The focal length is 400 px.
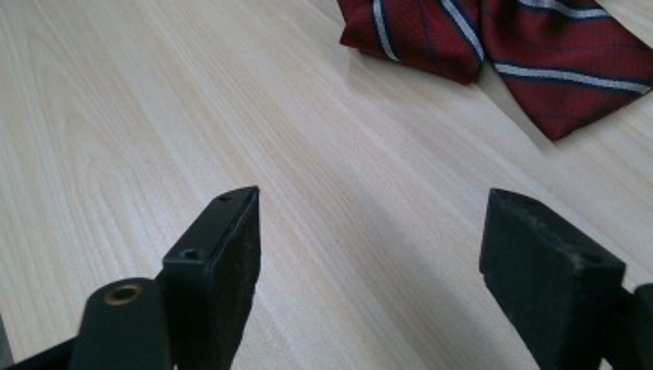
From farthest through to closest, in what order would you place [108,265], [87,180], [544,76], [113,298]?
1. [87,180]
2. [108,265]
3. [544,76]
4. [113,298]

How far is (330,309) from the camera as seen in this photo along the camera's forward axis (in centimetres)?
16.1

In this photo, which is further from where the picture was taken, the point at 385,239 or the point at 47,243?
the point at 47,243

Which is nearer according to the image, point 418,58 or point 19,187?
point 418,58

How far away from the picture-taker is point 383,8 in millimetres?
172

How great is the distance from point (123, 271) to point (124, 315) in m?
0.14

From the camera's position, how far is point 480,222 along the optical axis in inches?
6.37

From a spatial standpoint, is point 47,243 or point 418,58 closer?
point 418,58

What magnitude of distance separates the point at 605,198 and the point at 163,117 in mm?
210

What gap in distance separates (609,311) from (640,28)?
17.4 centimetres

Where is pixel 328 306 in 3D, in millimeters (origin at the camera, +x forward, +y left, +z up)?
(162, -1, -49)

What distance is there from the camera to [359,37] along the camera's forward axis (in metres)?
0.18

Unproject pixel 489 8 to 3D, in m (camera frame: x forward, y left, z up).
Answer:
(0.172, -0.071, 0.077)

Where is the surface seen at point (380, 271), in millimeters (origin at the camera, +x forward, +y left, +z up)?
(163, -22, -35)

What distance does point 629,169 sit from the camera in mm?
158

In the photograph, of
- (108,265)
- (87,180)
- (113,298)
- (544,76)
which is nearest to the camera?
(113,298)

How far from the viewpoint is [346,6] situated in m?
0.18

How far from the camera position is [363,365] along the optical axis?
0.15 m

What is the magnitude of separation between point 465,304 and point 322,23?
6.22 inches

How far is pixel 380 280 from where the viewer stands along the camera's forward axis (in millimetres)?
161

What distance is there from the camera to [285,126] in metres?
0.20

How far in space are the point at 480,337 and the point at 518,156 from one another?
76 mm

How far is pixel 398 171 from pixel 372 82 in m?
0.05
